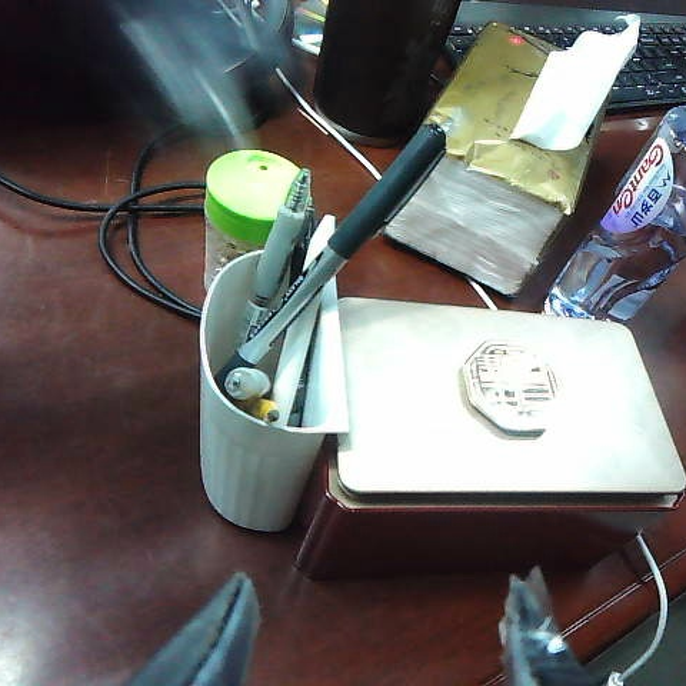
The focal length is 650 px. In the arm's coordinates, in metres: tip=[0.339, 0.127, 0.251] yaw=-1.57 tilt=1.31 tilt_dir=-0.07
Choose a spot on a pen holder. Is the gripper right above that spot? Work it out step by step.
Pen holder: at (262, 435)
Where the gripper would land: below the picture
Gap right in the picture ≈ -0.029 m
Gap up in the picture ≈ 0.092 m
Picture right, in the arm's axes = (cos(yaw), sin(yaw)) = (cos(-1.57), sin(-1.57)) = (0.001, -1.000)
Picture up, in the arm's axes = (-sin(yaw), cos(yaw)) = (1.000, 0.001)
Move = gap right * picture right + gap up * picture up = -0.029 * (0.001, -1.000) + 0.092 * (1.000, 0.001) = (0.092, 0.029) m
New position = tip + move = (0.339, 0.127) + (0.092, 0.029) = (0.431, 0.156) m
Distance to move = sqrt(0.092^2 + 0.029^2) = 0.096 m
Lined up (within 0.02 m)? 0.096 >= 0.02, so no
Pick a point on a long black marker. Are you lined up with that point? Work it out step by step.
Long black marker: at (355, 226)
Where the gripper would land: below the picture
Gap right in the picture ≈ -0.011 m
Gap up in the picture ≈ 0.158 m
Picture right, in the arm's axes = (cos(yaw), sin(yaw)) = (cos(-1.57), sin(-1.57)) = (0.001, -1.000)
Picture up, in the arm's axes = (-sin(yaw), cos(yaw)) = (1.000, 0.001)
Move = gap right * picture right + gap up * picture up = -0.011 * (0.001, -1.000) + 0.158 * (1.000, 0.001) = (0.158, 0.011) m
New position = tip + move = (0.339, 0.127) + (0.158, 0.011) = (0.497, 0.138) m
Distance to move = sqrt(0.158^2 + 0.011^2) = 0.158 m
Lined up (within 0.02 m)? 0.158 >= 0.02, so no
